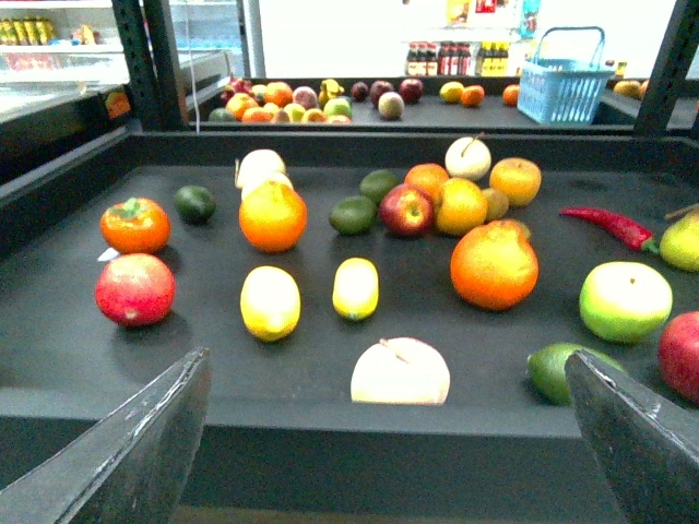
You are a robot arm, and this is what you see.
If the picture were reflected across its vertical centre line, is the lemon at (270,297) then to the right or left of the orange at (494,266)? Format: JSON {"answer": "right"}
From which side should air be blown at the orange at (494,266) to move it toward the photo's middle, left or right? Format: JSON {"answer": "right"}
